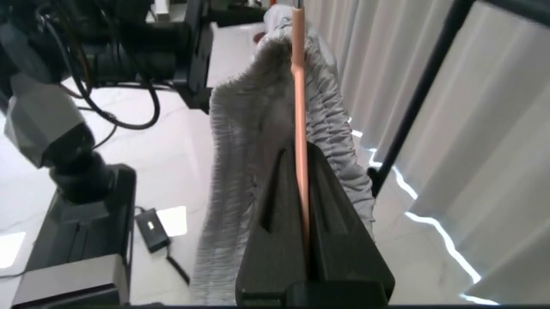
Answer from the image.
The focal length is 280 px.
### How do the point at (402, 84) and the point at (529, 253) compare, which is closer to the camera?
The point at (529, 253).

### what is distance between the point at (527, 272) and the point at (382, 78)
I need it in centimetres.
99.5 cm.

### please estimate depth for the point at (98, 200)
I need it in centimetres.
50.2 cm.

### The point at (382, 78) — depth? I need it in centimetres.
144.3 cm.

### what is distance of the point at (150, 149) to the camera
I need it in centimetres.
163.4 cm.

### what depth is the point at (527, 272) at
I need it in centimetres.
94.3 cm.

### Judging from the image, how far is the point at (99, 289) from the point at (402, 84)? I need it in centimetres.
141.7 cm.

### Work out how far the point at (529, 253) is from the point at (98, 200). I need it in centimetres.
128.0 cm.

